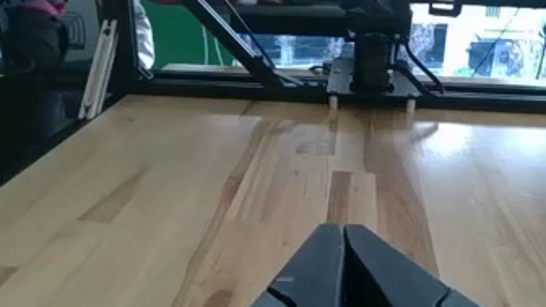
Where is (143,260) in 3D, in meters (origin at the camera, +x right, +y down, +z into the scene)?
(-0.098, 0.082, 0.407)

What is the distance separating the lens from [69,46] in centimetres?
88.3

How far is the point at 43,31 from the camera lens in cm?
88.7

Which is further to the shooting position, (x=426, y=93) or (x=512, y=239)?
(x=426, y=93)

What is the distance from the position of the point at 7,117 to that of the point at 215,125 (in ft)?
1.20

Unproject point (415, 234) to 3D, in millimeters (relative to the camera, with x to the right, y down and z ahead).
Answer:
(120, 68, 437)

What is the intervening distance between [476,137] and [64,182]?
471 mm

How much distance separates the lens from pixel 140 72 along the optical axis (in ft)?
2.57

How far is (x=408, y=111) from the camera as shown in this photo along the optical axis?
2.356 feet

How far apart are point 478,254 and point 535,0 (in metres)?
0.87

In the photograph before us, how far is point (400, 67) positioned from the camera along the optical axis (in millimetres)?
748

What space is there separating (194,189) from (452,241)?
0.24 m

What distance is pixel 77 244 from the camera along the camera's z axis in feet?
1.40

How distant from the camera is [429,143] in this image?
0.62m

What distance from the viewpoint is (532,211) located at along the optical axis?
46.9 cm

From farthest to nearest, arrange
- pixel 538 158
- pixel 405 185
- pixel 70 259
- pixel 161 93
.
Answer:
1. pixel 161 93
2. pixel 538 158
3. pixel 405 185
4. pixel 70 259

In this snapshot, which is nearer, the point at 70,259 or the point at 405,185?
the point at 70,259

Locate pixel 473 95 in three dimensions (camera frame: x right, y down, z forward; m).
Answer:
(0.286, -0.083, 0.737)

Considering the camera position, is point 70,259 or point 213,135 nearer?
point 70,259

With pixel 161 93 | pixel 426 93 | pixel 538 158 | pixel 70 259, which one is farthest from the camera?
pixel 161 93

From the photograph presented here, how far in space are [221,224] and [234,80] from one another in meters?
0.39

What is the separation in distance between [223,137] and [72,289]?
0.30m

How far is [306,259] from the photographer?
3.41 inches
